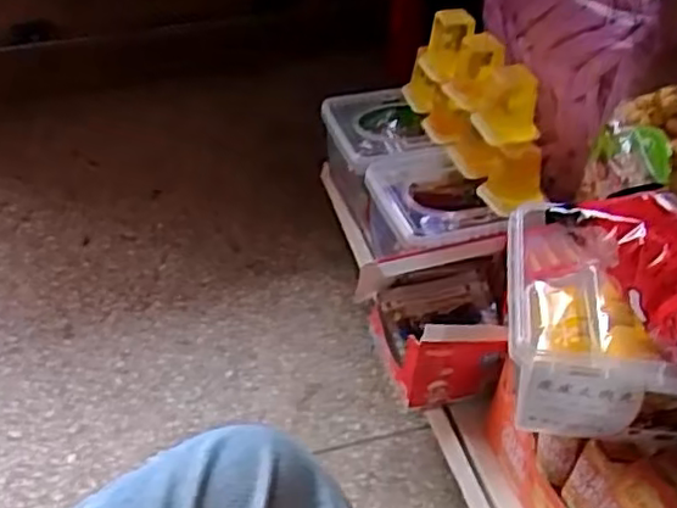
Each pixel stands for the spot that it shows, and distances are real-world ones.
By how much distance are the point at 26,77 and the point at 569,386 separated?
4.250 feet

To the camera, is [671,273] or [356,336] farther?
[356,336]

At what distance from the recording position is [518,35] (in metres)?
0.969

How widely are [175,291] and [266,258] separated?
0.151m

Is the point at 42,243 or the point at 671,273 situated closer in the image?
the point at 671,273

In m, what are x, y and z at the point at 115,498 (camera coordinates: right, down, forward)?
(-0.127, 0.139, 0.438)

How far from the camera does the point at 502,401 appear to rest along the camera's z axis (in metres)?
0.753

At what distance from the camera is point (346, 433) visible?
0.937m

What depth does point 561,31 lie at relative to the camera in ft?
2.902

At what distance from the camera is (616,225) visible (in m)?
0.537

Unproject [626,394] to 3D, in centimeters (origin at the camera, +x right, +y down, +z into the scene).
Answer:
(20.2, 9.8, 53.2)

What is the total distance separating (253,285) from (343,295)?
0.434 ft

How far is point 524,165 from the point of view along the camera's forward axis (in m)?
0.890

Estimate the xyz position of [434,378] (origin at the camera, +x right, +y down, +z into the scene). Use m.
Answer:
(0.097, 0.127, 0.778)

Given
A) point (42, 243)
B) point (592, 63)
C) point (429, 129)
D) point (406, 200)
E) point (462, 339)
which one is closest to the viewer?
point (462, 339)

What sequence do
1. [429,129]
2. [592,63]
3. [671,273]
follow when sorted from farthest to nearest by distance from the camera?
[429,129] → [592,63] → [671,273]

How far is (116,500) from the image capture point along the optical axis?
17.18 inches

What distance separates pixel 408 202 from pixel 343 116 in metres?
0.187

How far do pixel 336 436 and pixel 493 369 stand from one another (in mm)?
247

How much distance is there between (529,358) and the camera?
0.523 meters

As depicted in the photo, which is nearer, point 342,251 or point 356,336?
point 356,336

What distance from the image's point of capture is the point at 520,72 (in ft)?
2.859

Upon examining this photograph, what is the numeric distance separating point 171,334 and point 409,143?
409 mm
